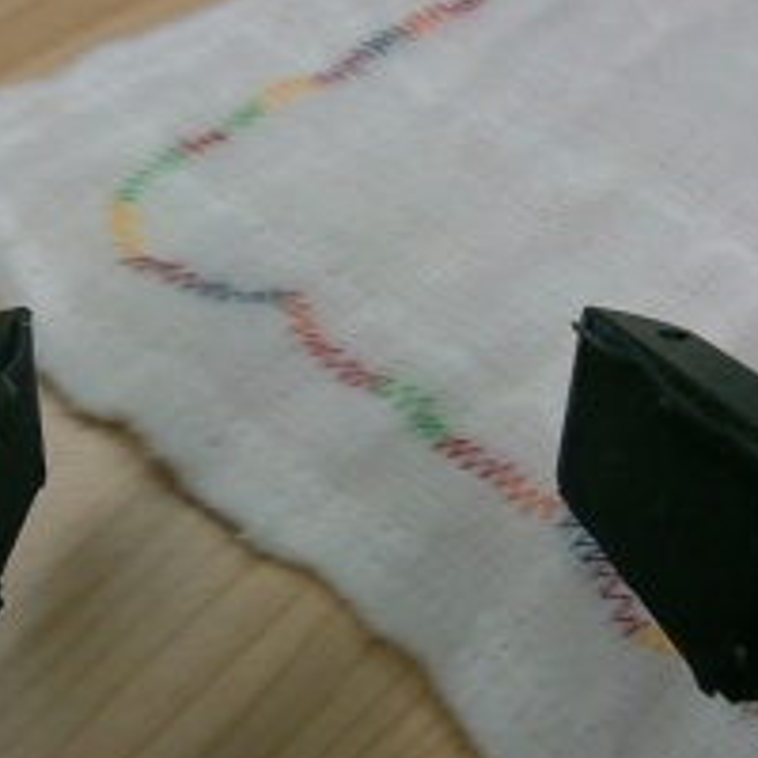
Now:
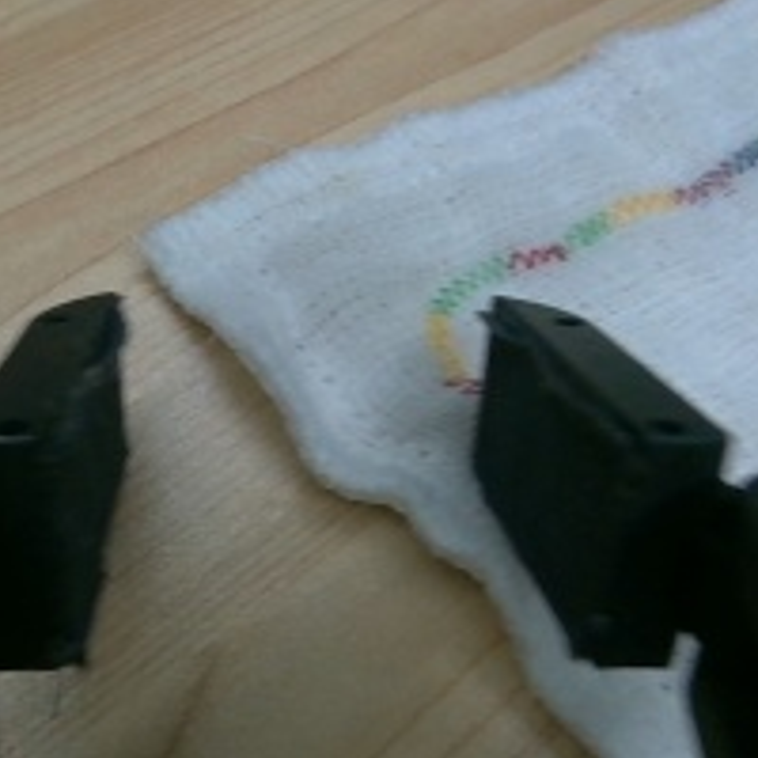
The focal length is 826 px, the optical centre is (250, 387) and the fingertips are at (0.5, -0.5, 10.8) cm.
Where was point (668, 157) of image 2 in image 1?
[311, 51]
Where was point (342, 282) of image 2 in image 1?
[42, 186]
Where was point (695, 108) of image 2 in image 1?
[332, 11]
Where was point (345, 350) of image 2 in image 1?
[46, 243]
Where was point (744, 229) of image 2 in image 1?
[370, 102]
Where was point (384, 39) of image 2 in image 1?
out of view
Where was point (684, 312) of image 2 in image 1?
[319, 170]
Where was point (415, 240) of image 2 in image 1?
[101, 143]
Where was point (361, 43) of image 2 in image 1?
out of view
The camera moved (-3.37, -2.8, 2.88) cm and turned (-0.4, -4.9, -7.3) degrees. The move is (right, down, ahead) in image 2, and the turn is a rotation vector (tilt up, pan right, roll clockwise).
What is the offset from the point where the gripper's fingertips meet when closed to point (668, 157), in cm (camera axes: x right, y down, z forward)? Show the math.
Match in image 1: (311, 51)
Lens distortion: small
Without the rotation = (311, 51) rotated by (0.4, 4.9, 7.3) degrees = (426, 55)
Parallax in x = 426 - 668 = -242 px
Pixels from centre = 426 - 250 = 176 px
Depth = (focal length * move right - pixels from centre * move ahead) / parallax = (826 * (-3.37) - 176 * 2.88) / (-242) = (-2783.62 - 506.88) / (-242) = -3290.5 / (-242) = 13.6 cm
Right of the camera = (x - centre x) * depth / focal length = (668 - 250) * 13.6 / 826 = 6.9 cm
Down from the camera = (y - centre y) * depth / focal length = (157 - 387) * 13.6 / 826 = -3.8 cm
Offset = (right, down, depth) - fingertips = (6.9, -3.8, 13.6) - (0.5, -0.5, 10.8) = (6.4, -3.3, 2.8) cm
If I closed now, would that point be between the fingertips? no
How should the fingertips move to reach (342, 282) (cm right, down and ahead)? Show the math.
Match in image 1: (42, 186)
Lens distortion: small
Without the rotation = (42, 186) rotated by (0.4, 4.9, 7.3) degrees = (142, 163)
Parallax in x = 142 - 342 = -200 px
Pixels from centre = 142 - 250 = -108 px
Depth = (focal length * move right - pixels from centre * move ahead) / parallax = (826 * (-3.37) - (-108) * 2.88) / (-200) = (-2783.62 - (-311.04)) / (-200) = -2472.58 / (-200) = 12.4 cm
Right of the camera = (x - centre x) * depth / focal length = (342 - 250) * 12.4 / 826 = 1.4 cm
Down from the camera = (y - centre y) * depth / focal length = (282 - 387) * 12.4 / 826 = -1.6 cm
Offset = (right, down, depth) - fingertips = (1.4, -1.6, 12.4) - (0.5, -0.5, 10.8) = (0.9, -1.1, 1.6) cm
If I closed now, would that point be between the fingertips? no
